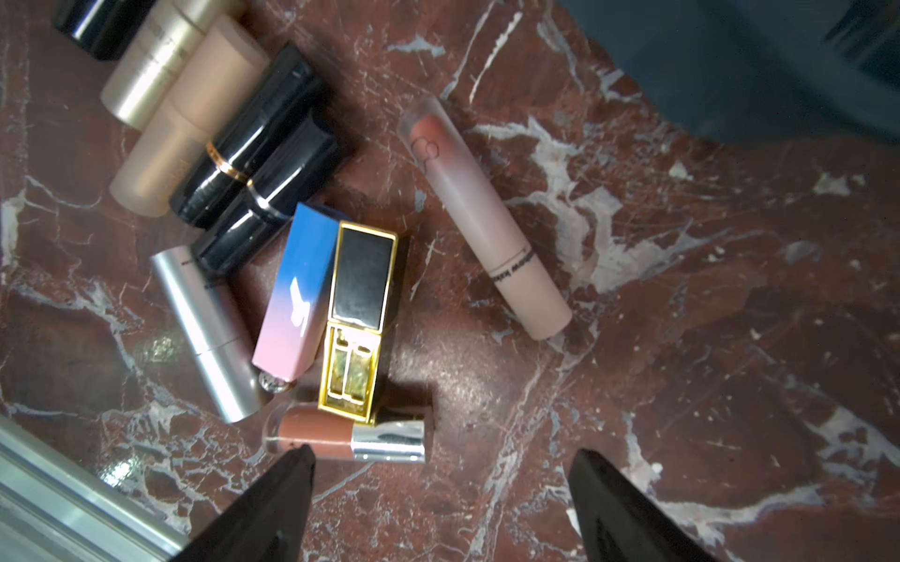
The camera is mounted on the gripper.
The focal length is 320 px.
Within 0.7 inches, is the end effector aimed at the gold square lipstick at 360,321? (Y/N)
N
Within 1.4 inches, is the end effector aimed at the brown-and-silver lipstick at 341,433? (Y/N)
N
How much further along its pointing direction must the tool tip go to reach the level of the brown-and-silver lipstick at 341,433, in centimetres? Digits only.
3.2
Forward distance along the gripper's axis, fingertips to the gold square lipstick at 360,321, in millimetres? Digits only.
41
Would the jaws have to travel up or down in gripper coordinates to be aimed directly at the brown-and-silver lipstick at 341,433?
down
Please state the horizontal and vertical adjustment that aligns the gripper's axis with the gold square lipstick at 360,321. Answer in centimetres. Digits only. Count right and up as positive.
[-3.2, 2.0]
